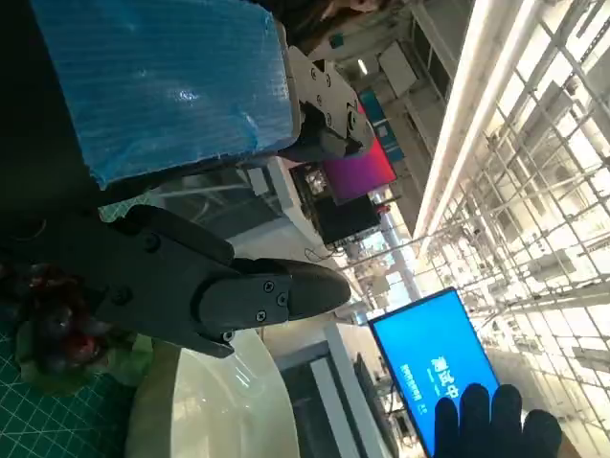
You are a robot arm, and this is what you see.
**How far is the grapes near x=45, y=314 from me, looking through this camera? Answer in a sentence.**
I'd say 0.21 m.

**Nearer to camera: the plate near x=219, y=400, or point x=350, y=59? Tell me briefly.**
Should be the plate near x=219, y=400.

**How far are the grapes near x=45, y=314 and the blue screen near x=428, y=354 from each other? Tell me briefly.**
About 1.39 m.

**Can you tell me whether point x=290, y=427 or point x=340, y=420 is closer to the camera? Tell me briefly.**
Point x=290, y=427, I think.

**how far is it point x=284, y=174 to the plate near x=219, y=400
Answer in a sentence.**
They're about 1.44 m apart.

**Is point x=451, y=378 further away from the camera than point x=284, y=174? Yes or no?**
No

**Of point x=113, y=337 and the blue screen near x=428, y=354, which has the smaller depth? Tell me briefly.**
Point x=113, y=337.

